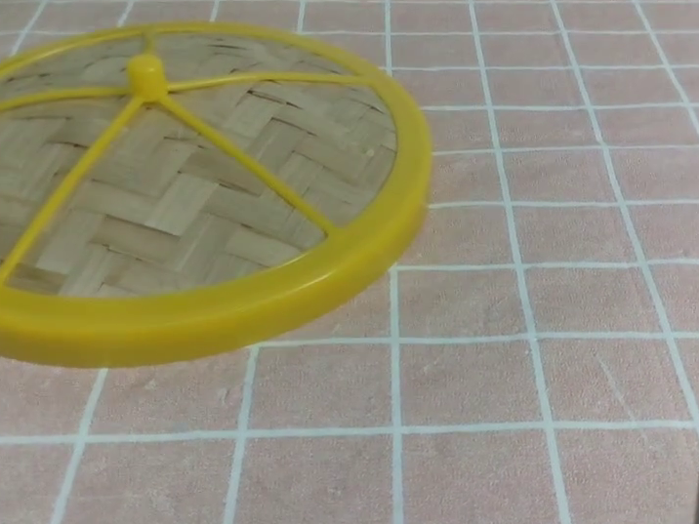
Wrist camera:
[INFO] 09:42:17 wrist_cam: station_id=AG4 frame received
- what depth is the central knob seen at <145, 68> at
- about 0.355 meters
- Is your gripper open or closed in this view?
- Can't tell; no gripper visible
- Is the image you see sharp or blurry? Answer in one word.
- Blurry
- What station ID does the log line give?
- AG4
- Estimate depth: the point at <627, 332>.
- about 0.302 meters
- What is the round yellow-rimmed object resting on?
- It is resting on a pink surface with a white grid pattern.
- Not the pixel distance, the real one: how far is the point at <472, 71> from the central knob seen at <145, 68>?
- about 0.171 meters
